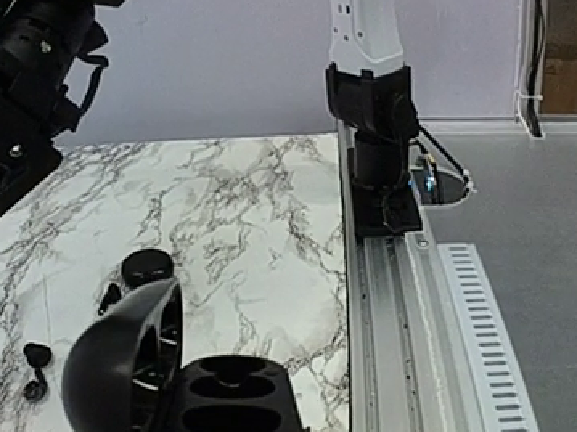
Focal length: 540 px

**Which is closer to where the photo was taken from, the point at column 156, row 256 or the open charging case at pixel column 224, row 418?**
The open charging case at pixel column 224, row 418 is the nearer one.

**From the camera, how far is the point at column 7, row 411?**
Close to 13.7 inches.

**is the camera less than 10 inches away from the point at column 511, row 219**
no

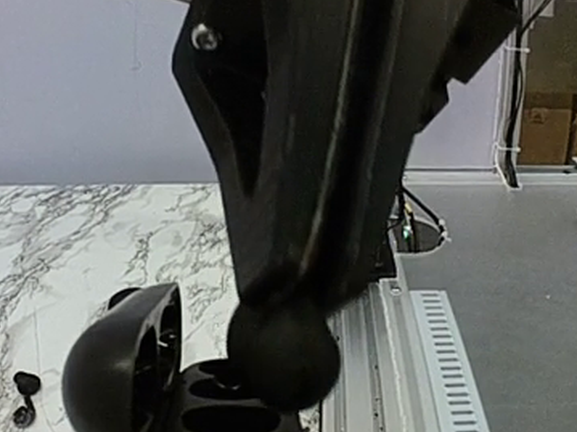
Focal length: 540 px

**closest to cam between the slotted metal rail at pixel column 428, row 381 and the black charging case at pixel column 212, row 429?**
The black charging case is the nearer one.

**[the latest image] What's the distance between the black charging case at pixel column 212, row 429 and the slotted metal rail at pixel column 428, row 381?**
roughly 14.9 inches

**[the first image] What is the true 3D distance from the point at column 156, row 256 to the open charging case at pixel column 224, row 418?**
Around 16.4 inches.

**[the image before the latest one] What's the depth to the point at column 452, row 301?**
That's 17.6 inches.

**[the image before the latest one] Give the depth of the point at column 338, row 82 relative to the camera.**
Around 21.1 inches.

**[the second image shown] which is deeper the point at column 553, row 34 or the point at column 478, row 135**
The point at column 553, row 34 is further.

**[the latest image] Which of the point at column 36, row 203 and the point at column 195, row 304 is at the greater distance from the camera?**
The point at column 36, row 203 lies farther out.

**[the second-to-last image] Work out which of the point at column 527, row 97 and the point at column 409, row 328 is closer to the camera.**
The point at column 409, row 328, it seems.

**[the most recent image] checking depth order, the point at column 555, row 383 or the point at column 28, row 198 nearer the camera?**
That would be the point at column 555, row 383.

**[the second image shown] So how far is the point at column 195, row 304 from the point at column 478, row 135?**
I get 20.3 inches.

